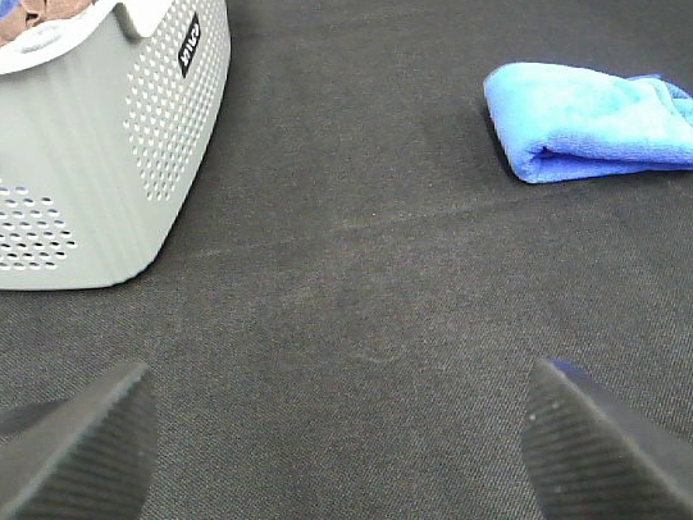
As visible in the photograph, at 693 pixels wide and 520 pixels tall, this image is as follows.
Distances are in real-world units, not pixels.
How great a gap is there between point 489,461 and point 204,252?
24.3 cm

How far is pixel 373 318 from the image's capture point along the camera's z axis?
42.8 centimetres

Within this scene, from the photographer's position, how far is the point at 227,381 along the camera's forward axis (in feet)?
1.310

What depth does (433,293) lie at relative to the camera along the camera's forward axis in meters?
0.441

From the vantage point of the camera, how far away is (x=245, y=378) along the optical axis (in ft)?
1.314

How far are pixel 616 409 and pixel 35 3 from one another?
2.036 ft

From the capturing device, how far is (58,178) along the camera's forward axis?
0.356 meters

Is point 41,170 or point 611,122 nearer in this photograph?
point 41,170

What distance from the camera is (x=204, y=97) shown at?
1.681 ft

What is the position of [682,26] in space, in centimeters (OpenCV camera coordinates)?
(34.4, -24.0, 65.2)

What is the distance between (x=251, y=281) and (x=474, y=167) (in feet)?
0.685

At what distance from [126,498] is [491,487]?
29.0 centimetres

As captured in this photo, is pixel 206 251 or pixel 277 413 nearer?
pixel 277 413

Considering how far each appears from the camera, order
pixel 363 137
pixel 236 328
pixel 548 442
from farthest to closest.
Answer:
pixel 363 137, pixel 236 328, pixel 548 442

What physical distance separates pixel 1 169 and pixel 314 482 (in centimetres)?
24.4

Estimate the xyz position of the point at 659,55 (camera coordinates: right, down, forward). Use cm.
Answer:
(30.4, -19.9, 61.9)

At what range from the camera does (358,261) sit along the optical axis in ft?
1.507

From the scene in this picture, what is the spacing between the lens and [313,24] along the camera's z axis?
660 mm

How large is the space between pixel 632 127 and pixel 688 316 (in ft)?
0.484

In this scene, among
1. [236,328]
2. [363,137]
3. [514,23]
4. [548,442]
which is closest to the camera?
[548,442]

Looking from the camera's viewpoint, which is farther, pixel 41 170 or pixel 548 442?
pixel 41 170

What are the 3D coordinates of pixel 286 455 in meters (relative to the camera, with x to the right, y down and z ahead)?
(-0.035, 0.113, 0.370)

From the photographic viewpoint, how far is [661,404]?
388 mm
